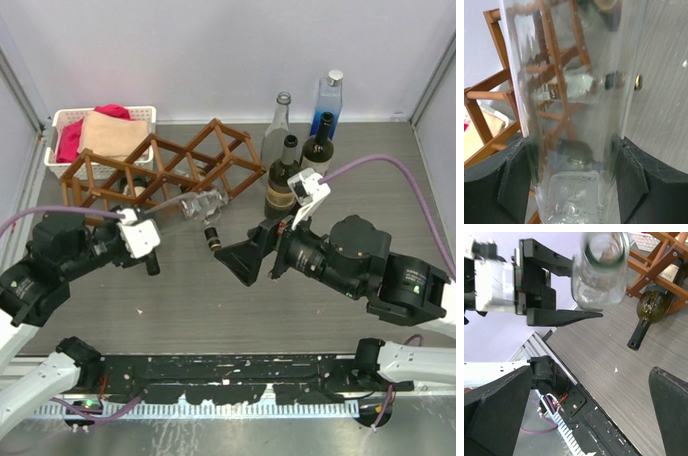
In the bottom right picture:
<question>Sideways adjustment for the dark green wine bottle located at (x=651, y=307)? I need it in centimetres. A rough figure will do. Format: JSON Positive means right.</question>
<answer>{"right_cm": 14}</answer>
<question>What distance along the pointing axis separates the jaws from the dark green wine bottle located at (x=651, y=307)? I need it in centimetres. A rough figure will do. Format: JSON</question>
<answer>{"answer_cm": 29}</answer>
